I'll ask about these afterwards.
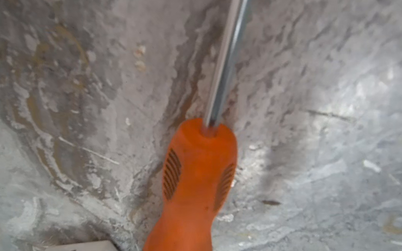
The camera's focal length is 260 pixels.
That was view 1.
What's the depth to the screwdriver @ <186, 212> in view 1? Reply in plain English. From where the picture was taken, the screwdriver @ <186, 212> in view 1 is about 7.8 cm away.
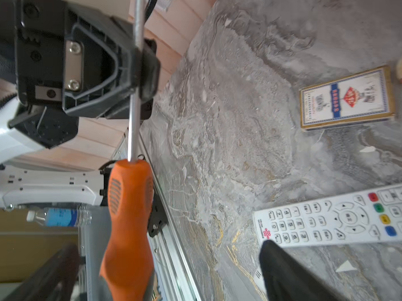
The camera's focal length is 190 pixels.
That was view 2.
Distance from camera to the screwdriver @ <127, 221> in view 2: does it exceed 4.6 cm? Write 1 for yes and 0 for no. 1
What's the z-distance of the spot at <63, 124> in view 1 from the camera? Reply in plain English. Seen from the camera, the spot at <63, 124> in view 1 lies at a depth of 9.6 cm.
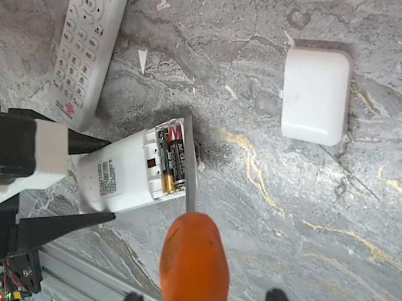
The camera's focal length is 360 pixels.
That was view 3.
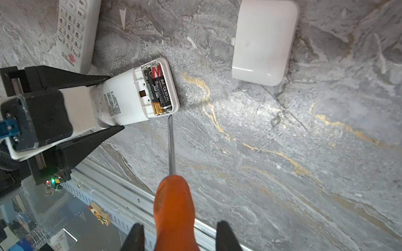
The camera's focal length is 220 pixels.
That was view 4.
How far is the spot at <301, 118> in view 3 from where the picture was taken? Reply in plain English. The depth of the spot at <301, 118> in view 3 is 22.1 cm.
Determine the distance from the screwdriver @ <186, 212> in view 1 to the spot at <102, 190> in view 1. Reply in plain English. The vector from the screwdriver @ <186, 212> in view 1 to the spot at <102, 190> in view 1 has a length of 5.3 cm.
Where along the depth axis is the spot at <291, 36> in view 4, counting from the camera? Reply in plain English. From where the picture was taken, the spot at <291, 36> in view 4 is about 14.4 cm away.
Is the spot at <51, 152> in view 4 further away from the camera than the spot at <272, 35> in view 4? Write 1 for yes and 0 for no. 1
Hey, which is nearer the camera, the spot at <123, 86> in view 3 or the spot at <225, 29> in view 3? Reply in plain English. Comparing the spot at <123, 86> in view 3 and the spot at <225, 29> in view 3, the smaller distance from the camera belongs to the spot at <225, 29> in view 3.
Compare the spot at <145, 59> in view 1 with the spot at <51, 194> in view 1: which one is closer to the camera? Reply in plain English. Measured from the camera, the closer of the spot at <145, 59> in view 1 and the spot at <51, 194> in view 1 is the spot at <145, 59> in view 1.
